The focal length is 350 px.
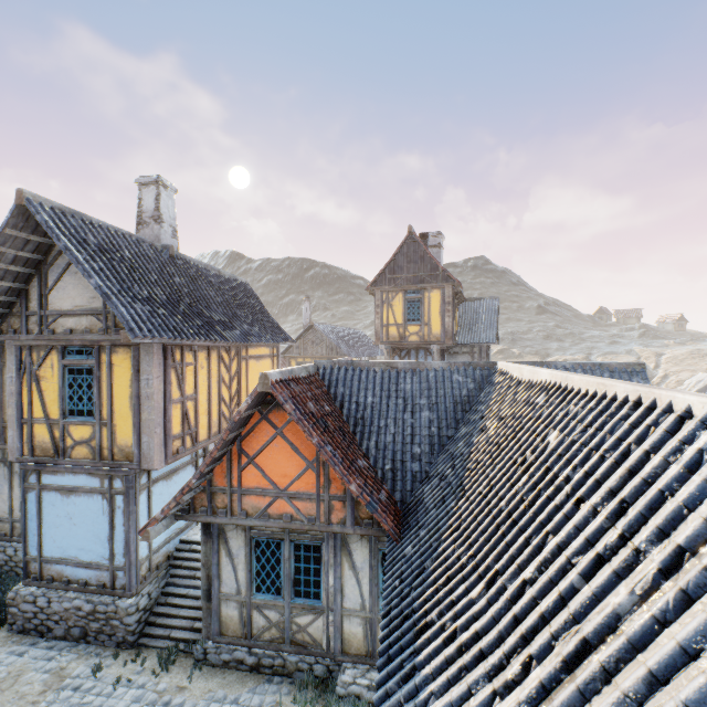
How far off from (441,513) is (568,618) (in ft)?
10.2

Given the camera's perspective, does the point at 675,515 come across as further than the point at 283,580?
No

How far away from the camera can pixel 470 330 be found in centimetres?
2211

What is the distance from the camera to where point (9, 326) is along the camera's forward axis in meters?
8.67

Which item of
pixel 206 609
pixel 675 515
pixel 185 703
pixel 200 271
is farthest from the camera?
pixel 200 271

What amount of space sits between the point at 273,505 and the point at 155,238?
945cm

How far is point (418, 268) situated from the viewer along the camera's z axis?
18.6 meters

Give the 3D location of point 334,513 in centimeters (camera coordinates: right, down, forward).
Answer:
(-37, 304, 673)

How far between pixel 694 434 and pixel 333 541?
6.46 meters

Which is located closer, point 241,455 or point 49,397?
point 241,455

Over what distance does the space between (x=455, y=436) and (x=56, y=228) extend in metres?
9.45

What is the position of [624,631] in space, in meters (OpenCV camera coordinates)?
(1.56, 1.60, 2.03)

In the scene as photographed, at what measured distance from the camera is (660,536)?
7.29 ft

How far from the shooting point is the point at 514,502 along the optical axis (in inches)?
150

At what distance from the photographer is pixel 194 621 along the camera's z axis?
8.40 metres

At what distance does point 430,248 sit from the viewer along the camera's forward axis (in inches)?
984

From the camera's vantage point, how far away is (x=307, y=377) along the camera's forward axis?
323 inches

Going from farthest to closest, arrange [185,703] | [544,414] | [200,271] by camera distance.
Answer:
[200,271]
[185,703]
[544,414]

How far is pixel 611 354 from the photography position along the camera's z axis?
7181 cm

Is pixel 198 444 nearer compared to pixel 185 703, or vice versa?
pixel 185 703

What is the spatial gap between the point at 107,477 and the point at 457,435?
26.5 ft

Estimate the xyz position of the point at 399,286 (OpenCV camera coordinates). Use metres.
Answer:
(2.45, -3.58, 18.92)

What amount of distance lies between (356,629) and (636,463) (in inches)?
271
